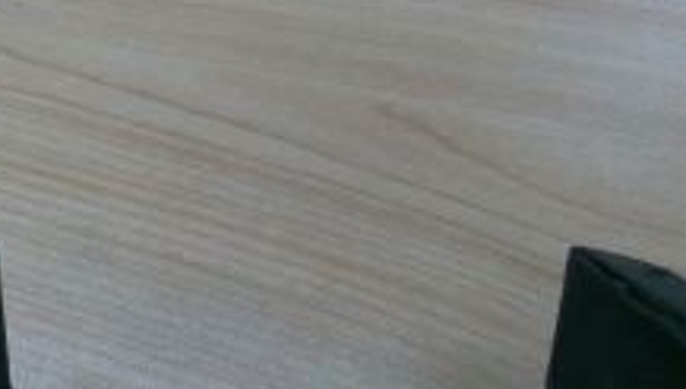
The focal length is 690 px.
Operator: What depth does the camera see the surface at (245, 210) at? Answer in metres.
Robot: About 0.132m from the camera.
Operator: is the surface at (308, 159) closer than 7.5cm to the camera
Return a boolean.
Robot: false
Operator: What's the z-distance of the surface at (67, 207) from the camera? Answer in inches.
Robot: Roughly 5.1in from the viewpoint.
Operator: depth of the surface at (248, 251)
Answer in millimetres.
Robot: About 128mm.
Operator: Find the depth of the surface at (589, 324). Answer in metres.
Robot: Approximately 0.090m.
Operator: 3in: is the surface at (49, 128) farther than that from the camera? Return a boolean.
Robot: true
